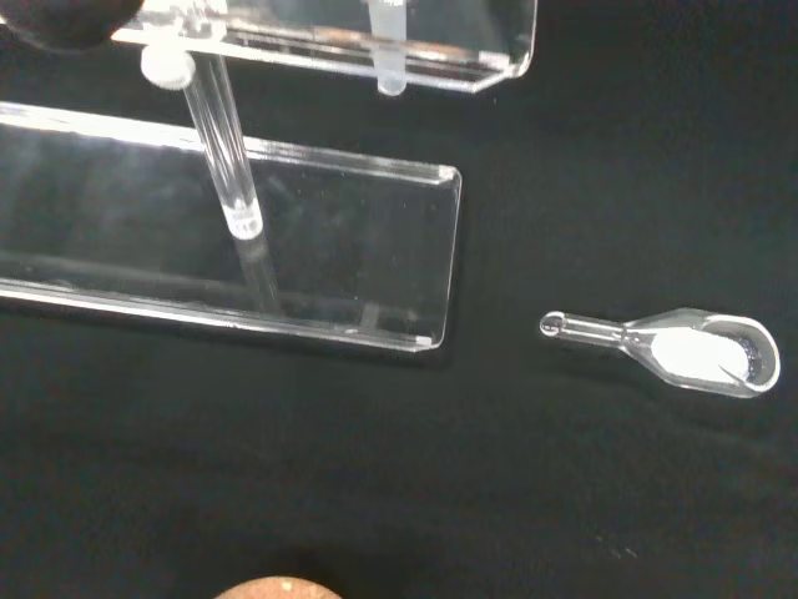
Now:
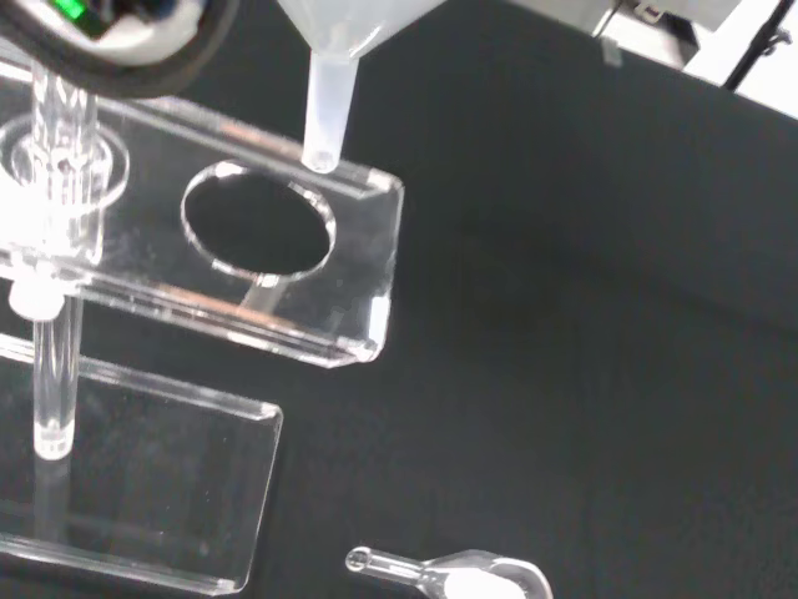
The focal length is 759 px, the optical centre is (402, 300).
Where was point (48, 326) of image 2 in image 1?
[202, 103]
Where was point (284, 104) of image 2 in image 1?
out of view
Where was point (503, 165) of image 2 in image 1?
out of view
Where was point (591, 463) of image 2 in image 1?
out of view
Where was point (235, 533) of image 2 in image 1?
[426, 297]
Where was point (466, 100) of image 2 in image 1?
out of view
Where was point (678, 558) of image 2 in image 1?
out of view
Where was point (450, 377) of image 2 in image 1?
[650, 117]
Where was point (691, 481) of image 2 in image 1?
out of view
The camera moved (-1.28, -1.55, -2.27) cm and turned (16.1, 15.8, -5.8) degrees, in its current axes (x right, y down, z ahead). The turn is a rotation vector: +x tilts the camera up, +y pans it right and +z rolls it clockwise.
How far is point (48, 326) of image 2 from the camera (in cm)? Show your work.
Match in image 1: (202, 103)
Lens distortion: small
With the camera's turn undone = (202, 103) rotated by (-16.1, -15.8, 5.8) degrees = (-21, 280)
Disparity in x = -21 - 48 = -69 px
Pixels from centre = -21 - 402 = -423 px
Depth = (focal length * move right - pixels from centre * move ahead) / disparity = (759 * (-1.28) - (-423) * (-2.27)) / (-69) = (-971.52 - 960.21) / (-69) = -1931.73 / (-69) = 28.0 cm
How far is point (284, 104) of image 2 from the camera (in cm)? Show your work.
Match in image 1: out of view, so can't triangulate
Estimated depth ≈ 55.3 cm
